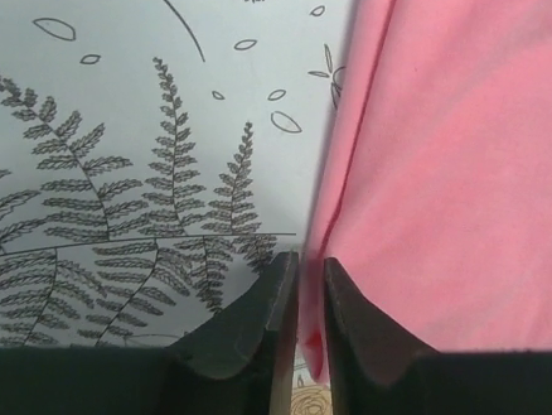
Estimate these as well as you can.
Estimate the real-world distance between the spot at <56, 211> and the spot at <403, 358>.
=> 0.095 metres.
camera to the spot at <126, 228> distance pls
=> 0.135 metres.
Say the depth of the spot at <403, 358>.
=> 0.074 metres.
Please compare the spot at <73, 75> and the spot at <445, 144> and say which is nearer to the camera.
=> The spot at <73, 75>.
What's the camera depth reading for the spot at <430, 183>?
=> 0.151 metres.
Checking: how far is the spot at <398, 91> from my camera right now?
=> 0.137 metres.
